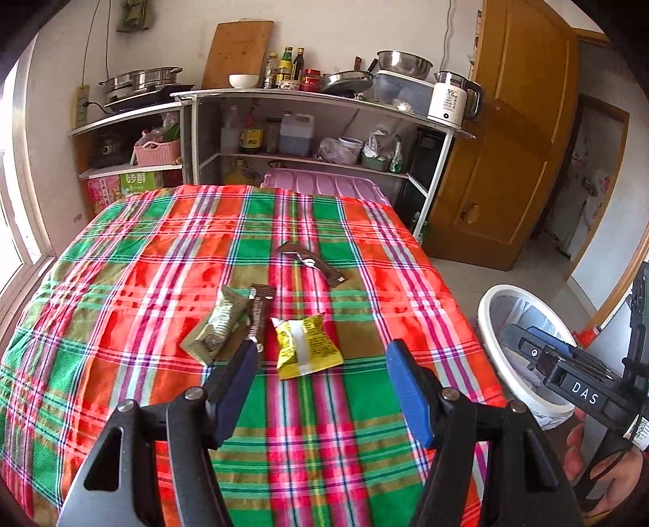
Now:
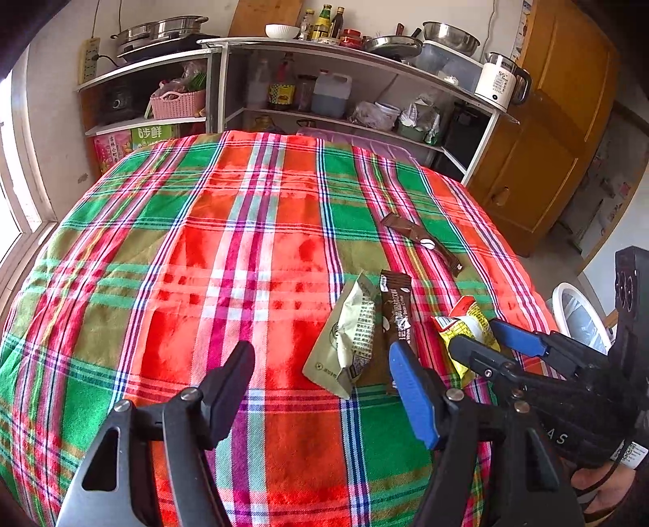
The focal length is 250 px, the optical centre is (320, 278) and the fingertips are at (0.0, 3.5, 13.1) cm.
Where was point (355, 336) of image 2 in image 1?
[217, 326]
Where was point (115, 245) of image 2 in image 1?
[95, 273]
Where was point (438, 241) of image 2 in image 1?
[322, 259]
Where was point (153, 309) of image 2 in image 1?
[111, 310]
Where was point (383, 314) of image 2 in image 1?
[248, 315]
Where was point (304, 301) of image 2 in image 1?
[196, 306]
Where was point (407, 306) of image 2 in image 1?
[263, 309]
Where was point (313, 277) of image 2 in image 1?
[207, 291]
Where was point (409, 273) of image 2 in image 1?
[284, 286]
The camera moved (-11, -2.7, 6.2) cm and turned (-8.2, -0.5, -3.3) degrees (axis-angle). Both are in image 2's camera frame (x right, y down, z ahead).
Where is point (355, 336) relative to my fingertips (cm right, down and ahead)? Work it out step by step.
Match in image 1: (217, 326)
Lens distortion: too large to triangulate
Depth by eye ~ 14.3 cm
Right of the camera = (x - centre x) * depth / focal length = (355 - 320) * 14.3 / 250 = 2.0 cm
Down from the camera = (y - centre y) * depth / focal length = (336 - 278) * 14.3 / 250 = 3.3 cm
From the fingertips = (right, down, depth) - fingertips = (2.0, 3.3, 14.3) - (0.0, 3.5, 13.1) = (2.0, -0.2, 1.2) cm
If I closed now, would that point be between the fingertips? maybe
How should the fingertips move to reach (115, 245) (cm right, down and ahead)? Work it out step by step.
Match in image 1: (95, 273)
Lens distortion: large, but it mostly cancels out here
Corrected for the turn = (95, 273) rotated by (8.2, 0.5, 3.3) degrees = (97, 224)
Shift in y = 224 - 245 = -21 px
Pixels from centre = 224 - 278 = -54 px
Depth = (focal length * move down - pixels from centre * move ahead) / shift = (250 * (-2.7) - (-54) * 6.2) / (-21) = (-675 - (-334.8)) / (-21) = -340.2 / (-21) = 16.2 cm
Right of the camera ~ -17.9 cm
Down from the camera ~ -2.9 cm
From the fingertips = (right, down, depth) - fingertips = (-17.9, -2.9, 16.2) - (0.0, 3.5, 13.1) = (-17.9, -6.4, 3.1) cm
If I closed now, would that point be between the fingertips? no
